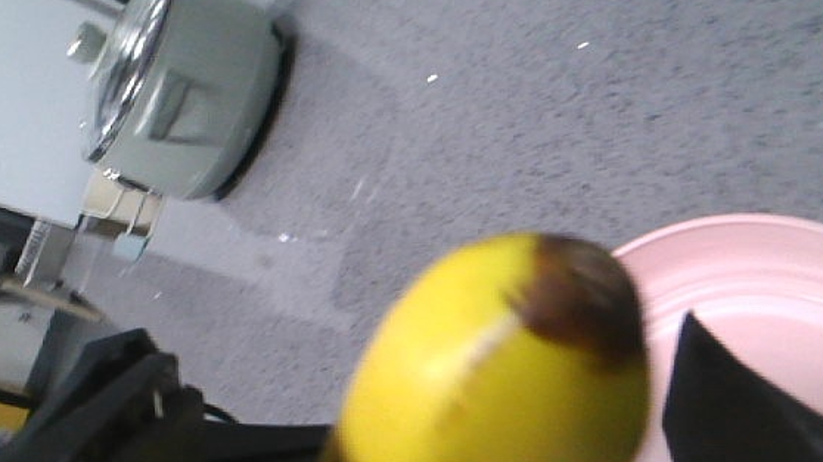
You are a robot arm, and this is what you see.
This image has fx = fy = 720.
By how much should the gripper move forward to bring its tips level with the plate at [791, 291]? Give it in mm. 122 millimetres.
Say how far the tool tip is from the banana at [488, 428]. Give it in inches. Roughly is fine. 1 inch.
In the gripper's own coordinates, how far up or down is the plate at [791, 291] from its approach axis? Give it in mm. It's 43 millimetres down.
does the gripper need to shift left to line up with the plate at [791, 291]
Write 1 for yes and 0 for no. 0
